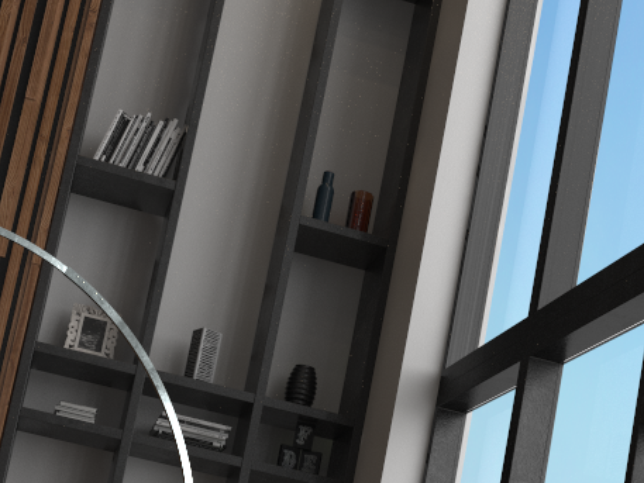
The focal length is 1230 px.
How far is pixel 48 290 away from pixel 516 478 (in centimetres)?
239

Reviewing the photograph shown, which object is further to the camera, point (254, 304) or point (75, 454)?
point (254, 304)

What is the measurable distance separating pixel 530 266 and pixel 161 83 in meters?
2.09

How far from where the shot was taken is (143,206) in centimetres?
559

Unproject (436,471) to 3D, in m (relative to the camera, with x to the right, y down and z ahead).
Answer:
(0.45, 0.88, 4.78)

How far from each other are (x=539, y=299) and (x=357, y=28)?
2425 mm

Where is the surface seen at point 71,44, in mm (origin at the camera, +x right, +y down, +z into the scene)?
(-1028, -785, 5289)

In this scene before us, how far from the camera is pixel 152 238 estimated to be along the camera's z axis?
18.5 feet

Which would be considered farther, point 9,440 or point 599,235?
point 9,440

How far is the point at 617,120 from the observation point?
4.25 meters

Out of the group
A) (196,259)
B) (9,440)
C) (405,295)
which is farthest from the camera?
(196,259)

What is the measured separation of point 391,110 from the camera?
6127 mm

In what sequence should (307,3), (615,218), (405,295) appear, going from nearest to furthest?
(615,218)
(405,295)
(307,3)

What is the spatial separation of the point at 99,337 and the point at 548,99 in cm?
205

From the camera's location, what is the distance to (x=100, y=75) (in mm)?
5808

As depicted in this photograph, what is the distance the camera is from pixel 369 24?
6.24 metres

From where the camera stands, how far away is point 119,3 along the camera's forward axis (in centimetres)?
594

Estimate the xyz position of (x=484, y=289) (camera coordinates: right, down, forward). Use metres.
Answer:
(0.65, 0.20, 5.07)

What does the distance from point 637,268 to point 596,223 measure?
2.20ft

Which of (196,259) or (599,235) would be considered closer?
(599,235)

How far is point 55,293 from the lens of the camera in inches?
214

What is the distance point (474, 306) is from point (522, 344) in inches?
34.1

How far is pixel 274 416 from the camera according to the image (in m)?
5.31
